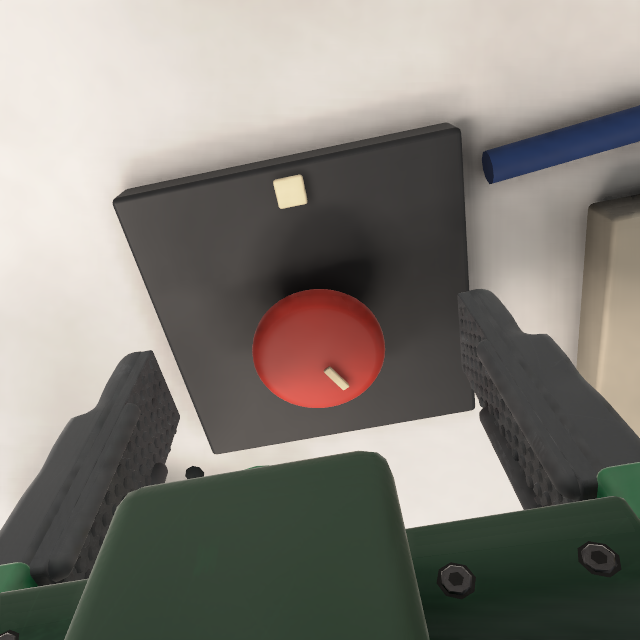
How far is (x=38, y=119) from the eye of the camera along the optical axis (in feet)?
0.546

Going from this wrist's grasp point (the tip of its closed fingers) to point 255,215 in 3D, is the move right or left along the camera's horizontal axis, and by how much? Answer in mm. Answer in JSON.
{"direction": "left", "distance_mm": 19}

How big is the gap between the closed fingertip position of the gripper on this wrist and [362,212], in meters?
0.055

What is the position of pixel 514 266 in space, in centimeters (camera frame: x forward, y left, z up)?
(19.9, -7.9, 2.2)

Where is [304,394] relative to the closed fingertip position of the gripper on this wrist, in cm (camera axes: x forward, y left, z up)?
(1.6, 0.3, -1.4)

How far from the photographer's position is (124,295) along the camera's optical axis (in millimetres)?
199

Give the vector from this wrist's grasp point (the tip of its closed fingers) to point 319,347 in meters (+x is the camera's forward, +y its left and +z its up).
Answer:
(0.007, -0.003, 0.003)

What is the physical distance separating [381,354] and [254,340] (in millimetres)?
43

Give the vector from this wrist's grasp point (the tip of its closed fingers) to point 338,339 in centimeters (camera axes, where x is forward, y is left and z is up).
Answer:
(0.6, -0.9, 0.6)

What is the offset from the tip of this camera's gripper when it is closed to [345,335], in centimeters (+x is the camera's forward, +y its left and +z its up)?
(0.5, -1.1, 0.7)

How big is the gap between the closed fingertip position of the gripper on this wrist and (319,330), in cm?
1.0

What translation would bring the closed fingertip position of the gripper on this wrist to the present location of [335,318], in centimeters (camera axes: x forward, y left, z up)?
(0.2, -0.8, 1.3)

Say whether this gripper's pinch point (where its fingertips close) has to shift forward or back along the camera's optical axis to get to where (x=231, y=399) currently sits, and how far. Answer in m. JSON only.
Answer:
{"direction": "forward", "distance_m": 0.051}

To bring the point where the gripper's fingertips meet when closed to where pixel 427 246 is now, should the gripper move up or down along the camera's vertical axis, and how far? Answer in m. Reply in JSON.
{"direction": "up", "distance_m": 0.039}

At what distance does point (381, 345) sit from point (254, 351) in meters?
0.043

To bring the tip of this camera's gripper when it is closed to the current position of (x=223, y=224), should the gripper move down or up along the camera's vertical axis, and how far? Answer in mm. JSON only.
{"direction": "up", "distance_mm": 46}

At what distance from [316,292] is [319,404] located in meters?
0.043

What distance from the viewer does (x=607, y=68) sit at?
0.542ft

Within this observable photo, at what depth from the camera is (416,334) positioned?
0.196 m

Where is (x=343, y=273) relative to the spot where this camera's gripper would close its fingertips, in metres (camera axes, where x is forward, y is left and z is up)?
(0.025, -0.012, 0.030)
